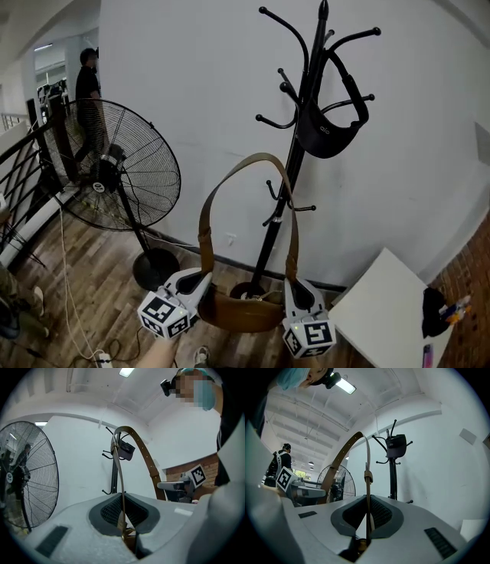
Find the depth of the spot at (140, 419). [cm] A rough figure will do. Return JSON.
=> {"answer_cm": 169}
Estimate, in the real 3D scene, the distance from the spot at (161, 421) to the spot at (117, 413). [cm] A rough figure will do. Return JSON.
=> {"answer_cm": 139}
From where this photo was taken, how far away is the spot at (117, 413) in cm? A rough figure will do. Return JSON.
=> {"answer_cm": 116}
